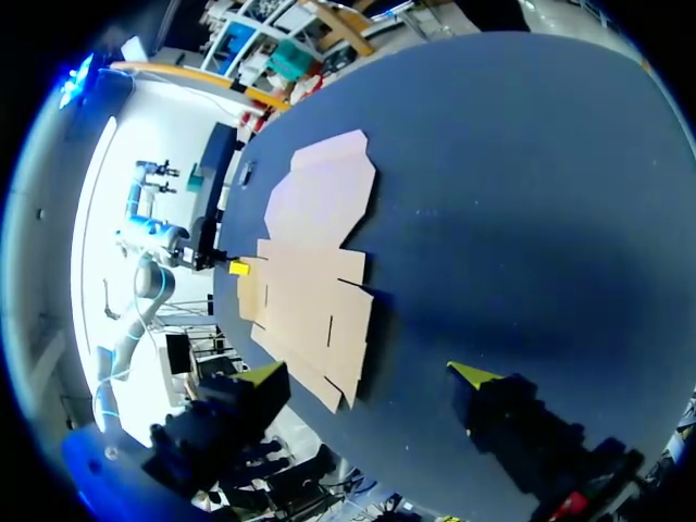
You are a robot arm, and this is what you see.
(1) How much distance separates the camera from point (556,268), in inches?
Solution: 5.4 inches or so.
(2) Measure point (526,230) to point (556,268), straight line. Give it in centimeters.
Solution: Close to 4.2 centimeters.
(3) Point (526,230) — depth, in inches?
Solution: Around 6.1 inches.
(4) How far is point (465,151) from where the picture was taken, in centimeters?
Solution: Approximately 19.1 centimeters.
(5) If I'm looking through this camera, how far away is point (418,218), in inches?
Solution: I'd say 8.8 inches.
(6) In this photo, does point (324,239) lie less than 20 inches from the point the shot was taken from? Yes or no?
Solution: Yes.
